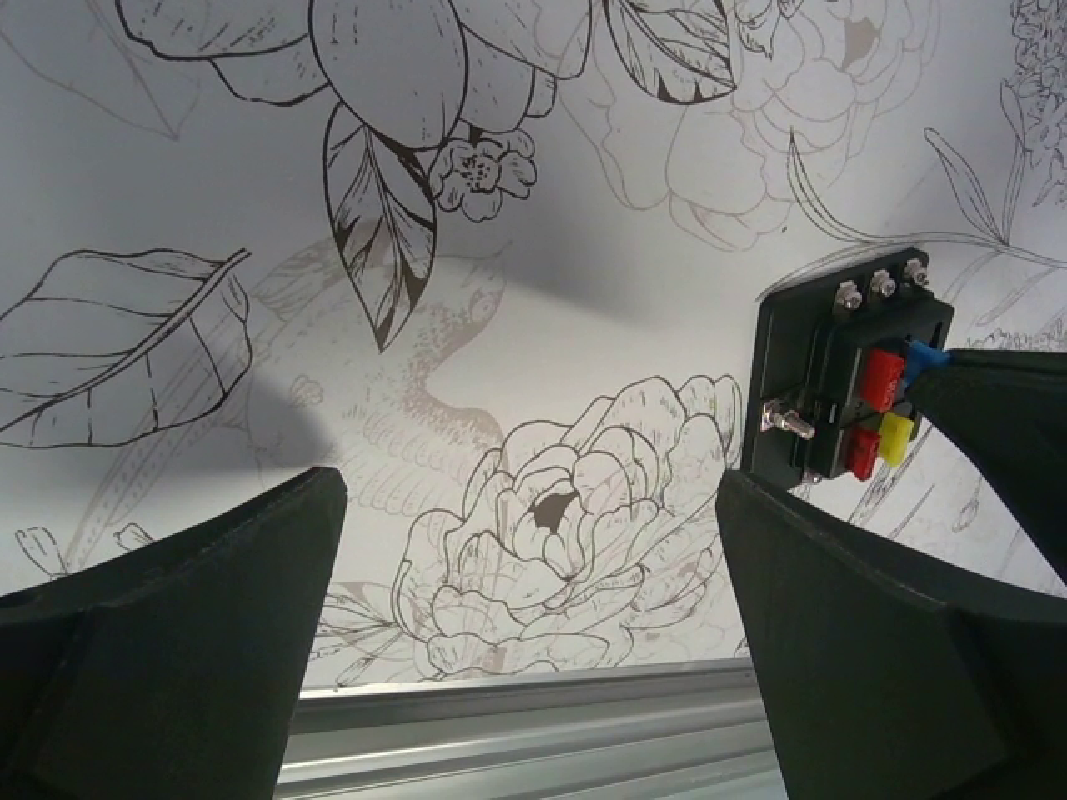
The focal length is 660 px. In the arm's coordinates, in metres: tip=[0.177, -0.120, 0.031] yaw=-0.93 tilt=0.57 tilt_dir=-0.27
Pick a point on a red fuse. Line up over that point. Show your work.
Red fuse: at (884, 370)
Where the gripper would land: (461, 420)
Gap right in the image ≈ 0.131 m
Gap up in the image ≈ -0.004 m
Image right, in the arm's axes = (cos(yaw), sin(yaw)) = (cos(-0.93), sin(-0.93)) = (0.598, -0.802)
Image up, in the arm's axes = (-sin(yaw), cos(yaw)) = (0.802, 0.598)
Move = gap right × image right + gap up × image up = 0.131 × (0.598, -0.802) + (-0.004) × (0.802, 0.598) = (0.075, -0.107) m
Goal = tip + move = (0.177, -0.120) + (0.075, -0.107) = (0.252, -0.227) m
Length of the move = √(0.075² + (-0.107)²) = 0.131 m
Lined up to begin with (within 0.02 m)? 0.131 ≥ 0.02, so no
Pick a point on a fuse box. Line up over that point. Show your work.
Fuse box: at (831, 415)
Where the gripper would land: (461, 420)
Gap right in the image ≈ 0.125 m
Gap up in the image ≈ -0.025 m
Image right, in the arm's axes = (cos(yaw), sin(yaw)) = (cos(-0.93), sin(-0.93)) = (0.598, -0.802)
Image up, in the arm's axes = (-sin(yaw), cos(yaw)) = (0.802, 0.598)
Move = gap right × image right + gap up × image up = 0.125 × (0.598, -0.802) + (-0.025) × (0.802, 0.598) = (0.055, -0.115) m
Goal = tip + move = (0.177, -0.120) + (0.055, -0.115) = (0.232, -0.235) m
Length of the move = √(0.055² + (-0.115)²) = 0.127 m
Lined up to begin with (within 0.02 m)? 0.127 ≥ 0.02, so no
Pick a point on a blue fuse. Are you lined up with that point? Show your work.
Blue fuse: at (924, 357)
Where the gripper would land: (461, 420)
Gap right in the image ≈ 0.139 m
Gap up in the image ≈ 0.001 m
Image right, in the arm's axes = (cos(yaw), sin(yaw)) = (cos(-0.93), sin(-0.93)) = (0.598, -0.802)
Image up, in the arm's axes = (-sin(yaw), cos(yaw)) = (0.802, 0.598)
Move = gap right × image right + gap up × image up = 0.139 × (0.598, -0.802) + 0.001 × (0.802, 0.598) = (0.084, -0.111) m
Goal = tip + move = (0.177, -0.120) + (0.084, -0.111) = (0.261, -0.231) m
Length of the move = √(0.084² + (-0.111)²) = 0.139 m
Lined up (within 0.02 m)? 0.139 ≥ 0.02, so no
